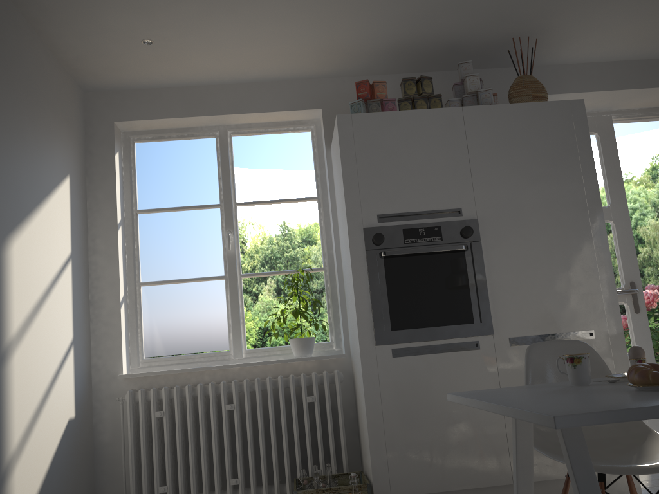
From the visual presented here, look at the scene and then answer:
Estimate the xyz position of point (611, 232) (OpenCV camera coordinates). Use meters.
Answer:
(6.15, -0.80, 12.45)

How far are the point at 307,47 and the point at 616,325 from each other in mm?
2261

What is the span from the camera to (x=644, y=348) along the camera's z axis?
379 cm

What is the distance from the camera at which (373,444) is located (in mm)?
2794

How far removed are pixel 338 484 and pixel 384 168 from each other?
1706mm

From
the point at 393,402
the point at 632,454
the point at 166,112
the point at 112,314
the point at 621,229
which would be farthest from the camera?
the point at 621,229

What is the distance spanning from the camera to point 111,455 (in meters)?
3.20

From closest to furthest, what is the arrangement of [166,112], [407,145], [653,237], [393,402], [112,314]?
[393,402] → [407,145] → [112,314] → [166,112] → [653,237]

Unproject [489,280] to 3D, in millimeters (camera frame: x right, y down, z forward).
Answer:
(829, 56, 2955)

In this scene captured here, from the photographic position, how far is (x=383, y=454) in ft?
9.15

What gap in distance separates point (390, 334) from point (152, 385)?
1.43 meters

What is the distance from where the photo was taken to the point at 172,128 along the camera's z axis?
3.68 m

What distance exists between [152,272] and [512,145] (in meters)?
2.26

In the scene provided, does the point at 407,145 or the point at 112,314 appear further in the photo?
the point at 112,314

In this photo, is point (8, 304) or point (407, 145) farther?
point (407, 145)

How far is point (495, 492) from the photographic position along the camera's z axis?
2831mm

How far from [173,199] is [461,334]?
1.99 metres

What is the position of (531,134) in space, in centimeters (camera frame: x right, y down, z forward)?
(110, -73, 310)

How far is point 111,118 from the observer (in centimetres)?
351

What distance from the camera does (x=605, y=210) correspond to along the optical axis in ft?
12.9

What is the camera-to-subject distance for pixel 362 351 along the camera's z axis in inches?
113

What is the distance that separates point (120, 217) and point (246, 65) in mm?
1190

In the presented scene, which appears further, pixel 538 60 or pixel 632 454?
pixel 538 60
